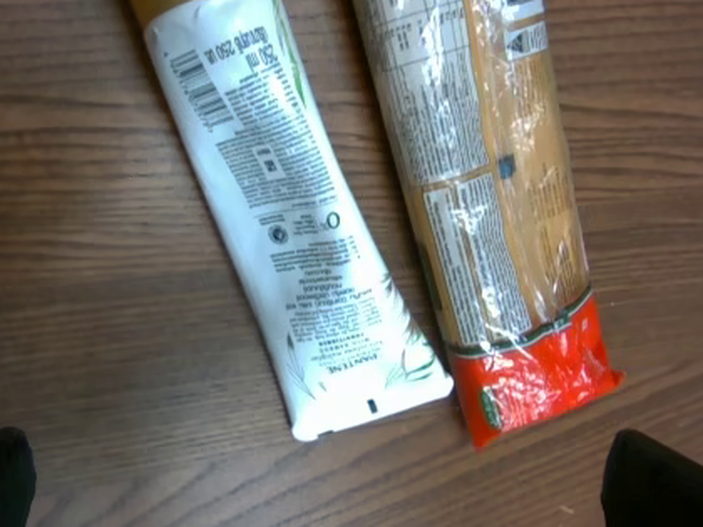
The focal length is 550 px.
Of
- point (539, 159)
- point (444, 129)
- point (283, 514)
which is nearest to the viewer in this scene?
point (444, 129)

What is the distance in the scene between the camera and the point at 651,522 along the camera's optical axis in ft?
0.255

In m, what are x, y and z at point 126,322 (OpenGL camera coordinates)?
(-0.094, -0.024, -0.219)

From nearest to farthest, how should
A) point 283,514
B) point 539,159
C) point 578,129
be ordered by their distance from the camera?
1. point 539,159
2. point 283,514
3. point 578,129

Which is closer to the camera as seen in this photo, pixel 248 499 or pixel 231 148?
pixel 231 148

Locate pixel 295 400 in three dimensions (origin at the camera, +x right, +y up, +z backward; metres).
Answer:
(-0.025, -0.061, -0.239)

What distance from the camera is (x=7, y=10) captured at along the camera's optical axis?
7.18 inches

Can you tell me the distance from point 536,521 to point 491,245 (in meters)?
0.199

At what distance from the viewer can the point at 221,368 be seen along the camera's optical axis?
0.239 m

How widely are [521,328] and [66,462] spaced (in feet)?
0.681

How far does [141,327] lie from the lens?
0.728 ft

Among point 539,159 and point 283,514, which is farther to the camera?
point 283,514

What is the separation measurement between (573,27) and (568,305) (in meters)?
0.137

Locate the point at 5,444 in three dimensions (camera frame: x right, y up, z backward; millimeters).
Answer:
(-56, -29, -83)

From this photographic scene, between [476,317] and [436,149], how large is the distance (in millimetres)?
76

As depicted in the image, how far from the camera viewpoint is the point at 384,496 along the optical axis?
0.946 ft

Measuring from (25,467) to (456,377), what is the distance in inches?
8.26

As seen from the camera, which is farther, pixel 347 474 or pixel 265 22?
pixel 347 474

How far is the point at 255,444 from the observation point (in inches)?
9.96

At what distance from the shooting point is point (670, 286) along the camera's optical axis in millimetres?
342

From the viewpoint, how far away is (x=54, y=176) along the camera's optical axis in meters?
0.198

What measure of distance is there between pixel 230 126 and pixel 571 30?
18.9 cm

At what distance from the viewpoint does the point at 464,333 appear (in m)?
0.251
